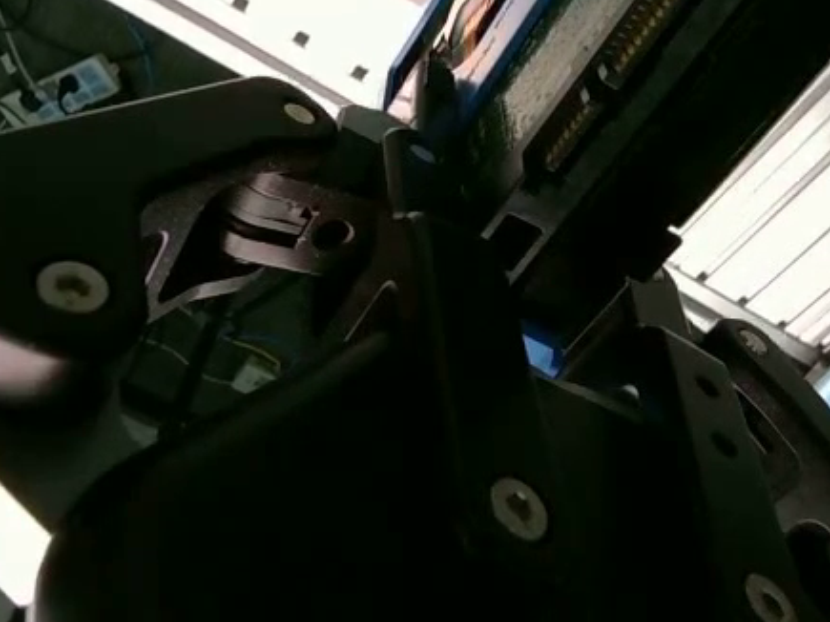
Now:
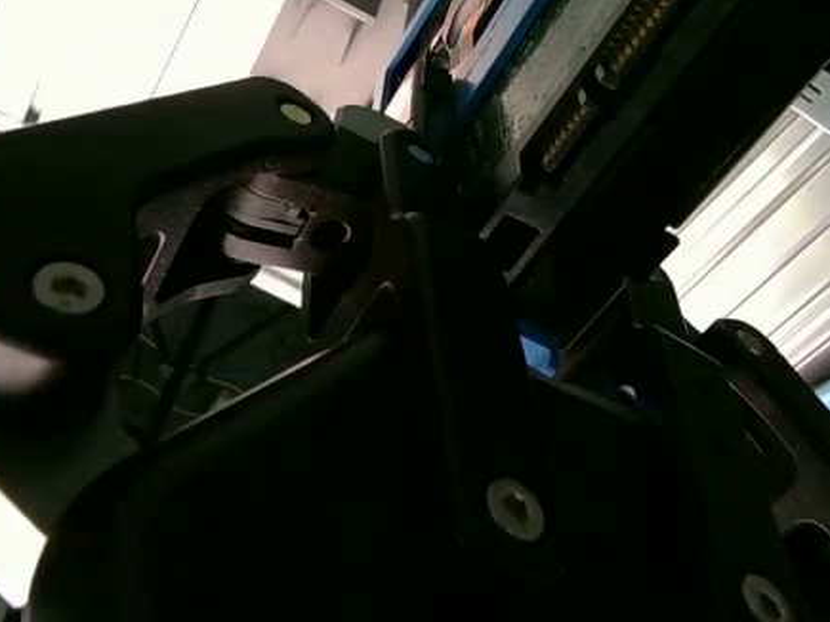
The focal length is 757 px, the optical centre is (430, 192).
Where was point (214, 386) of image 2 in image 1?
[242, 350]
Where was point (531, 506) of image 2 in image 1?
on the gripper
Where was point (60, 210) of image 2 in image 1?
on the gripper
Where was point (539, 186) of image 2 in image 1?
moved
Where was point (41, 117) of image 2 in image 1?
out of view
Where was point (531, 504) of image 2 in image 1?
on the gripper
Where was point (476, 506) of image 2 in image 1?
on the gripper
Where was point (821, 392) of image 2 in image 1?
out of view
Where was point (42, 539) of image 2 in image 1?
on the gripper
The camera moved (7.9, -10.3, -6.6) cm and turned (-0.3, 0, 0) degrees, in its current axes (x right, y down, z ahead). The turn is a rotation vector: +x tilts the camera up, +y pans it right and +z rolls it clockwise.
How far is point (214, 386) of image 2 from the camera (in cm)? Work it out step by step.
Match in image 1: (242, 350)
Lens distortion: small
Without the rotation = (242, 350) rotated by (0.3, 0, 0) degrees = (242, 346)
Disparity in y = 346 − 386 = -40 px
Pixels from centre = 346 − 192 = 154 px
Depth = (focal length × move down − pixels from centre × move ahead) / disparity = (757 × (-10.3) − 154 × (-6.6)) / (-40) = (-7797.1 − (-1016.4)) / (-40) = -6780.7 / (-40) = 169.5 cm
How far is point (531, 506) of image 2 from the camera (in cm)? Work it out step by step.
Match in image 1: it moves with the camera, so can't triangulate
Estimated depth ≈ 6.8 cm
